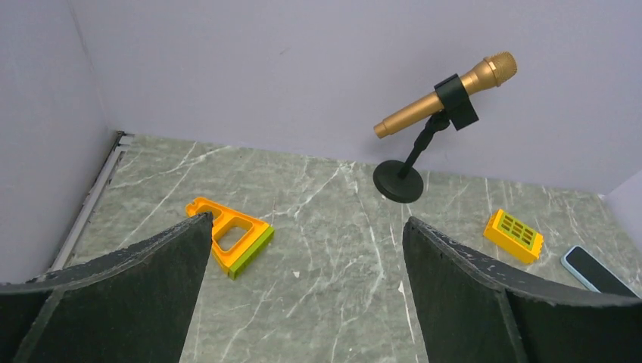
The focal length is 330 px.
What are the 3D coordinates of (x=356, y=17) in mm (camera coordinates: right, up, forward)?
(56, 253, 495)

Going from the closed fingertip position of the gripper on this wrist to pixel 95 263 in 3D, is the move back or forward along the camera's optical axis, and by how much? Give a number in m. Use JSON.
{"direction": "back", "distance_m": 0.061}

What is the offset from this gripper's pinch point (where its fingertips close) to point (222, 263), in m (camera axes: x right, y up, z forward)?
(-0.136, -0.100, 0.328)

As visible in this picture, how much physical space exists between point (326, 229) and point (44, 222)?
1.385 ft

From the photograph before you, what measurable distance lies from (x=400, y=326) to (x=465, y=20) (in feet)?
1.591

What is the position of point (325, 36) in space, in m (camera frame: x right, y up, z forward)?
(0.009, 0.233, 0.515)

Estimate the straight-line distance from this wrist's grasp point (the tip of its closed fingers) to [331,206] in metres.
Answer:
0.475

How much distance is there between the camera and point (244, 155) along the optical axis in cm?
66.0

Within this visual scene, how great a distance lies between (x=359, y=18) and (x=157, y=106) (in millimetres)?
390

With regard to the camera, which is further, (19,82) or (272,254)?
(272,254)

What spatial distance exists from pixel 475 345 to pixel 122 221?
0.561 m

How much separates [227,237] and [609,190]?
37.33 inches

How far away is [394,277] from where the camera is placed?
0.555 m

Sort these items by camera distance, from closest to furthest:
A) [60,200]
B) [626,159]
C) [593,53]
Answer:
[60,200] < [593,53] < [626,159]

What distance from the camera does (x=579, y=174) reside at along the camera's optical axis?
2.562ft

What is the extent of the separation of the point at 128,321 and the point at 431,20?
21.77 inches

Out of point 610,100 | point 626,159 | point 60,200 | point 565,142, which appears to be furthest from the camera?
point 626,159

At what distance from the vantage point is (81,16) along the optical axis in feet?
1.574

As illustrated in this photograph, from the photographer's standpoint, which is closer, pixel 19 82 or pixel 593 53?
pixel 19 82

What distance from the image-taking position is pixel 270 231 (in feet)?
1.722

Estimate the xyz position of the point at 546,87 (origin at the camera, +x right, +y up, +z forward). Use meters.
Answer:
(0.420, 0.178, 0.599)

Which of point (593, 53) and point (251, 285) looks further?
point (593, 53)

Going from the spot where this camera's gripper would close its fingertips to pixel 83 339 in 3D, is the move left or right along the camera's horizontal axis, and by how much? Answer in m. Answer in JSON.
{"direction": "left", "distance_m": 0.045}

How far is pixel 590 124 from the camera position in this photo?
66.7cm

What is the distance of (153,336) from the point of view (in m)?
0.098

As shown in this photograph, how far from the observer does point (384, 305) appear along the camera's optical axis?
0.518m

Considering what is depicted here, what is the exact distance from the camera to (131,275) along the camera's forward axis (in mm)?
86
